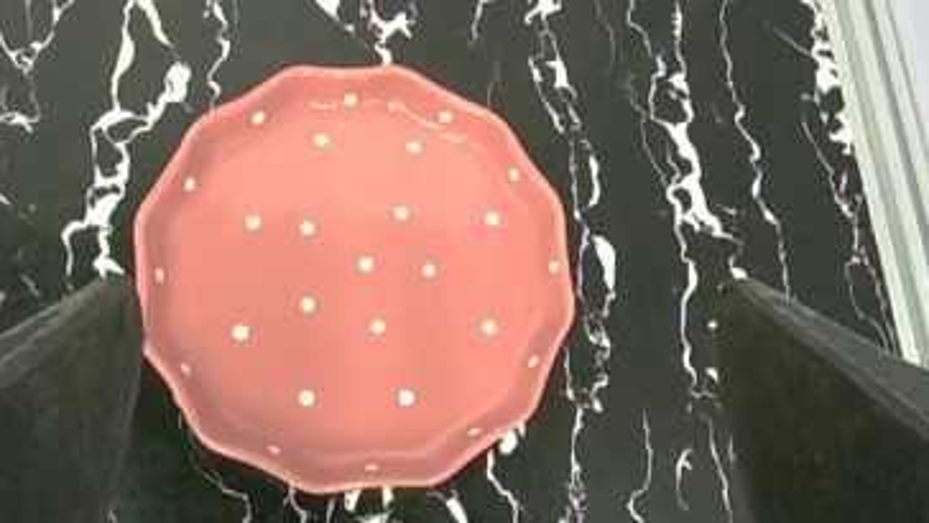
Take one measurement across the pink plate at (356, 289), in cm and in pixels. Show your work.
Real size: about 19.1 cm
Opposite edges: (337, 69), (371, 486)
Apparent size = sqrt((371 - 337)^2 + (486 - 69)^2) = 418 px
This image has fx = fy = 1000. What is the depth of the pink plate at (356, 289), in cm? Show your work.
Distance = focal length * real size / apparent size = 1000 * 19.1 / 418 = 45.7 cm
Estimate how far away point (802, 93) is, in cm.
54.4
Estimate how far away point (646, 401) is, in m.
0.472
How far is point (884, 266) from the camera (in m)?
0.517
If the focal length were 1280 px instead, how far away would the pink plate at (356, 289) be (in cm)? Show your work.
Distance = focal length * real size / apparent size = 1280 * 19.1 / 418 = 58.5 cm
